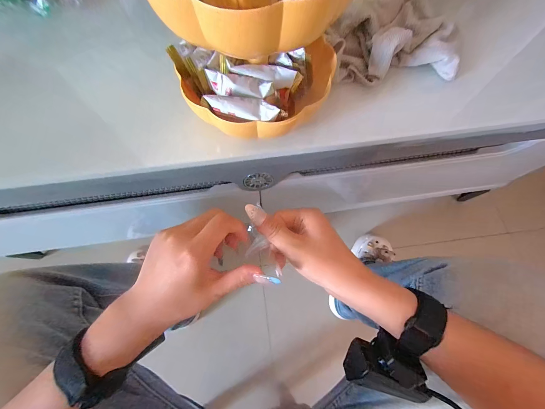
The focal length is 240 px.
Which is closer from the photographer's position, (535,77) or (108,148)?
(535,77)

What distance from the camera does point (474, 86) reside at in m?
0.775

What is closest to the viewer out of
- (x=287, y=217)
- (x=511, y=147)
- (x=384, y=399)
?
(x=287, y=217)

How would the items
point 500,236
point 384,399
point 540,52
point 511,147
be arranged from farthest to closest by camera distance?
point 500,236, point 540,52, point 511,147, point 384,399

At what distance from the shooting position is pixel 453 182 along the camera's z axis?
0.662m

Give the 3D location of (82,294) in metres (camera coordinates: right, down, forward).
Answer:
(-0.237, 0.112, 0.300)

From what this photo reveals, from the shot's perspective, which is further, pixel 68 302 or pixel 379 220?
pixel 379 220

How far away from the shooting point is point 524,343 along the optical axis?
227 mm

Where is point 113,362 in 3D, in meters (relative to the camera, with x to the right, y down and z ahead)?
(-0.129, 0.128, 0.196)

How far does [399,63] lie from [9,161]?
1.385 m

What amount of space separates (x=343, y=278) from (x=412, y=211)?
0.748 m

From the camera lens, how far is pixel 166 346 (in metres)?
0.618

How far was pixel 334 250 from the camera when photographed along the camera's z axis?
213mm

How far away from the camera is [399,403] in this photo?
0.266 m

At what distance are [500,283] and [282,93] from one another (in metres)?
0.314

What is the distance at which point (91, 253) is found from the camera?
812 millimetres

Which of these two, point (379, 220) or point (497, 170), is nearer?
point (497, 170)

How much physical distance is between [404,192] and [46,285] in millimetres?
817

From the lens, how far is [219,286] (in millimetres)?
214

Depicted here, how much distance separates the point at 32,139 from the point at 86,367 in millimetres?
1234

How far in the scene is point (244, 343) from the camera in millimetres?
670

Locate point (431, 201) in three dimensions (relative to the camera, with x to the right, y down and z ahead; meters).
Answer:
(0.535, -0.011, 0.812)

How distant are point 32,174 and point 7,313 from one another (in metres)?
1.205
